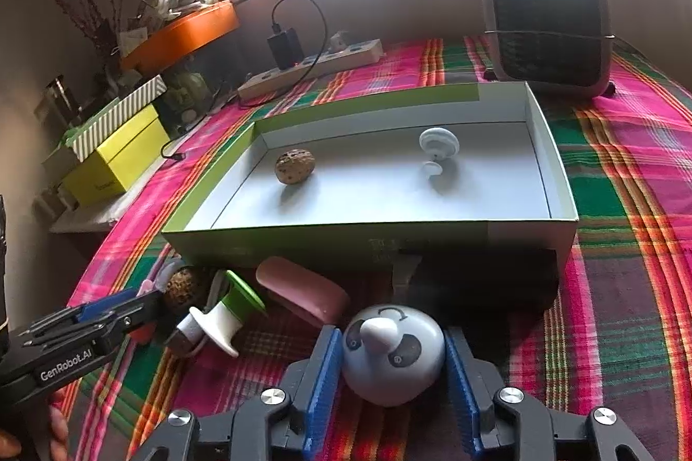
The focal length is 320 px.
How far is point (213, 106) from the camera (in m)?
0.534
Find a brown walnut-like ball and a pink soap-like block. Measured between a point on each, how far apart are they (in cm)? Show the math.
Brown walnut-like ball: pixel (292, 167), depth ≈ 21.5 cm
Pink soap-like block: pixel (316, 299), depth ≈ 13.5 cm
Offset across the image ≈ 8.9 cm
Depth offset = 21.5 - 13.5 = 8.0 cm
Total distance = √(offset across the image² + depth offset²) = √(8.9² + 8.0²) = 12.0 cm
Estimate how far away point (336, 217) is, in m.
0.195
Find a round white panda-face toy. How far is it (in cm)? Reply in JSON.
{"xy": [394, 346], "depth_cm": 11.2}
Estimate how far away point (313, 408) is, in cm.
7.5
